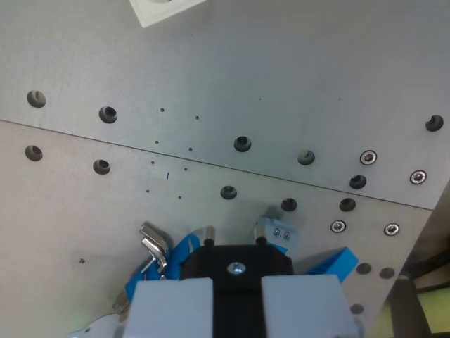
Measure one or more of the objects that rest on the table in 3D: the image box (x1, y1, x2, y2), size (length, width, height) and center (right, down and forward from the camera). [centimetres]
1. blue plastic block: [306, 248, 359, 282]; [5.8, 2.5, 2.1]; [13.0, 12.0, 51.1] cm

